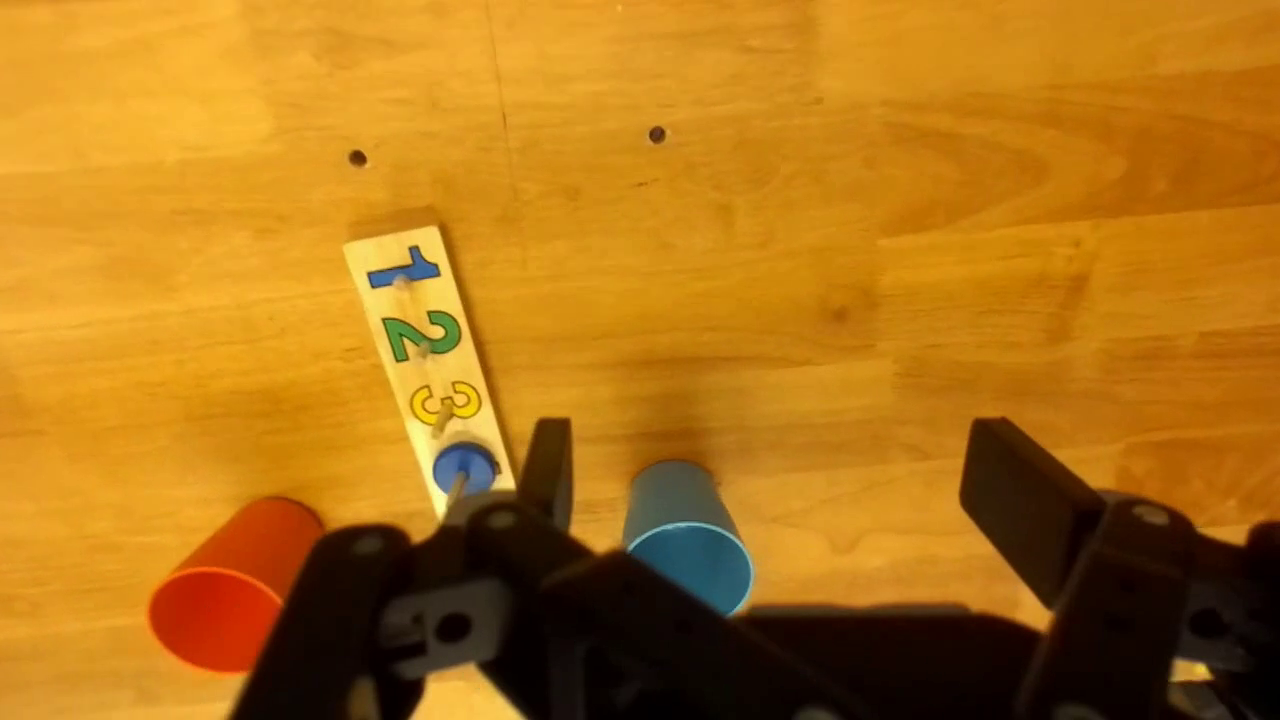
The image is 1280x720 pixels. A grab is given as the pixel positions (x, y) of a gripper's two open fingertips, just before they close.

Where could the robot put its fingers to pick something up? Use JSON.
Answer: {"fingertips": [[165, 543], [276, 645]]}

